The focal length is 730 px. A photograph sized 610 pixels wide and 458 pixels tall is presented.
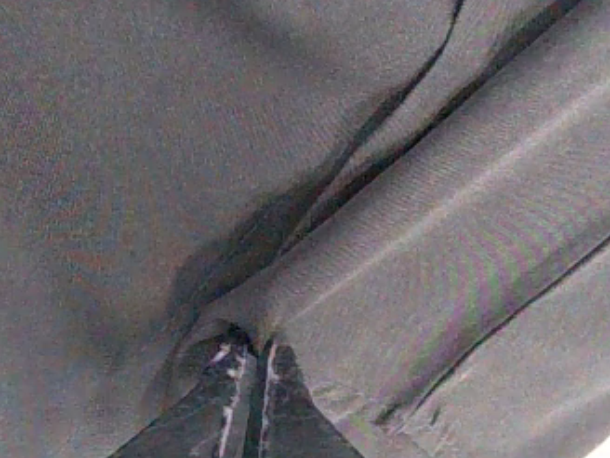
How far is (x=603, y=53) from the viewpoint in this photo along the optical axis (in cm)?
12.5

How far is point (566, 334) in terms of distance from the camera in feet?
0.55

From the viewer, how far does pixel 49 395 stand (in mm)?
141

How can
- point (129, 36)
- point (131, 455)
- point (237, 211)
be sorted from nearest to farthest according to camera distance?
point (131, 455), point (129, 36), point (237, 211)

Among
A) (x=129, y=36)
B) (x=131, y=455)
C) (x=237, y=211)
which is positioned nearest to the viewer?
(x=131, y=455)

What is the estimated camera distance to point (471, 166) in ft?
0.42

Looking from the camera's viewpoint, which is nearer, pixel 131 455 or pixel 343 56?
pixel 131 455

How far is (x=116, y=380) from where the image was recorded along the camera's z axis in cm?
14.3

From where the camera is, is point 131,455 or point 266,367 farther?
point 266,367

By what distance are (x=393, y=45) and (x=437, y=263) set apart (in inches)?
1.88

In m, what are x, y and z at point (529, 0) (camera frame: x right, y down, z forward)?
(0.036, -0.036, 0.120)

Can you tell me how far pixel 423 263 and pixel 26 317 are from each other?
0.247 feet

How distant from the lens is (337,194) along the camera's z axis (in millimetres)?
131

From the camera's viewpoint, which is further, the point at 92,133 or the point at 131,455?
the point at 92,133

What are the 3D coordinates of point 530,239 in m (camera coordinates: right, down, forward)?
(0.046, 0.002, 0.151)

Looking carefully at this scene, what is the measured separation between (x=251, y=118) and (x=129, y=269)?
0.114ft

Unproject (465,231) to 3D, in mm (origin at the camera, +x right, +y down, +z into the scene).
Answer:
(32, 1, 145)

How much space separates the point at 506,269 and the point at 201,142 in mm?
72

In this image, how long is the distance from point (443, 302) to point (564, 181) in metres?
0.03

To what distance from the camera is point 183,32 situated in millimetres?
109

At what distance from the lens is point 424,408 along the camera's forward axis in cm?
17.3

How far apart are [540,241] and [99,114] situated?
0.300 feet

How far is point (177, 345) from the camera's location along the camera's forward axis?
0.464ft
